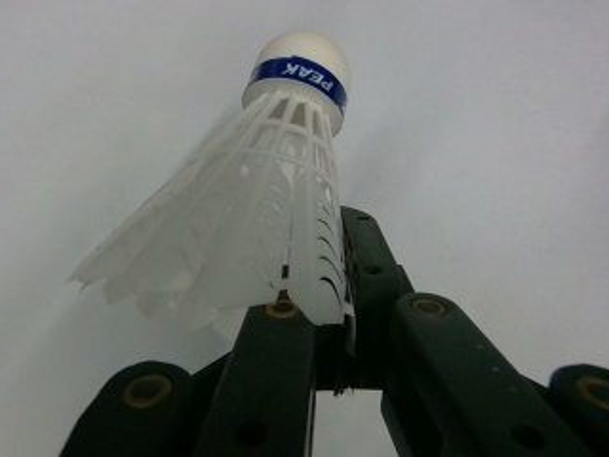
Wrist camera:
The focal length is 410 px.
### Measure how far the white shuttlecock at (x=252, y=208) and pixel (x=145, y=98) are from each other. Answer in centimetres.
11.8 centimetres

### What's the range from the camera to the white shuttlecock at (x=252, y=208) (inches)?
3.3 inches

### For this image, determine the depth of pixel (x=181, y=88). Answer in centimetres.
17.4 centimetres

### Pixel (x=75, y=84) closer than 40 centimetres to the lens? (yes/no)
yes

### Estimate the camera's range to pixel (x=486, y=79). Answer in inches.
7.0 inches

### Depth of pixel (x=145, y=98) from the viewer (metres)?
0.173 metres

